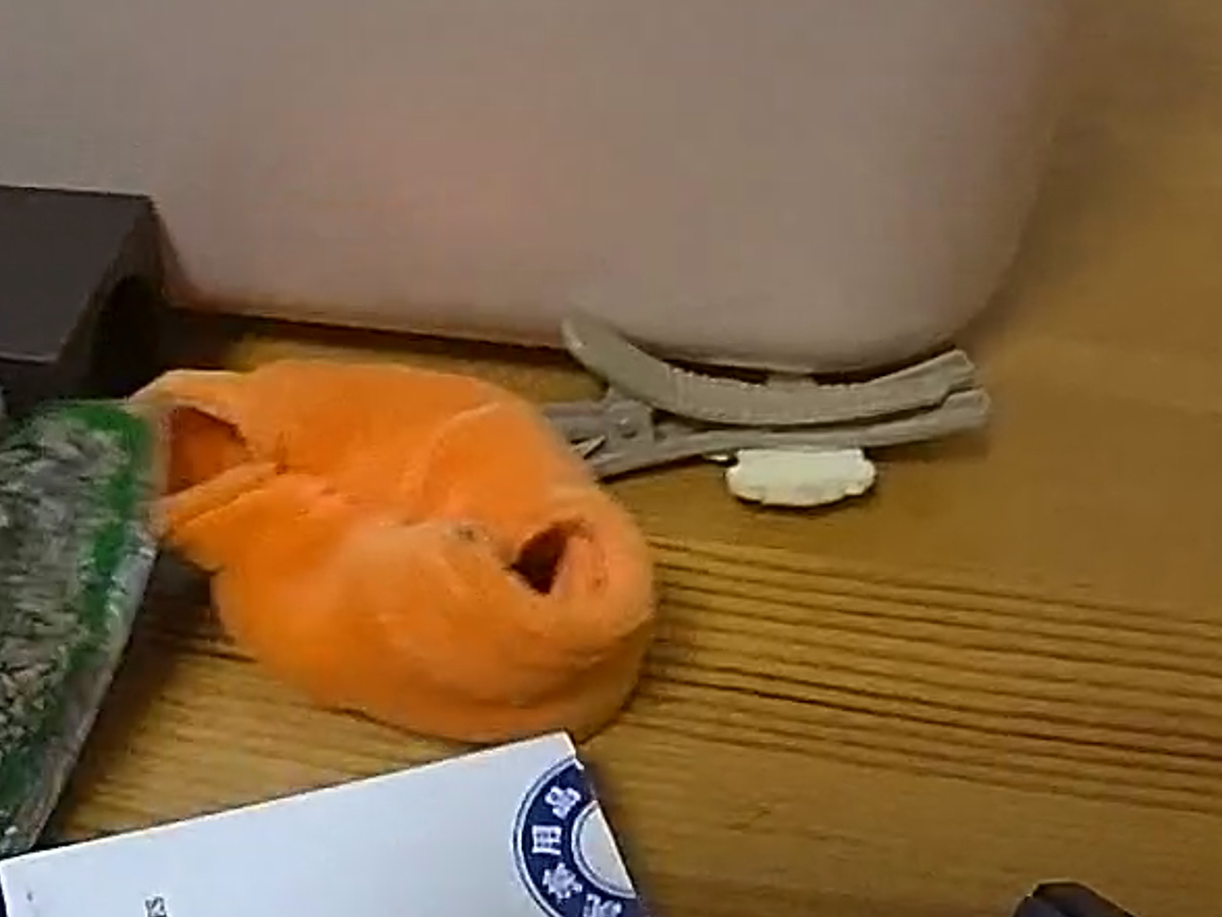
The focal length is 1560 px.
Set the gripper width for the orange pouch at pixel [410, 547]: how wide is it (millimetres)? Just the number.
53
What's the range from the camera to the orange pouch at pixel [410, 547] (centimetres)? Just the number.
15.9
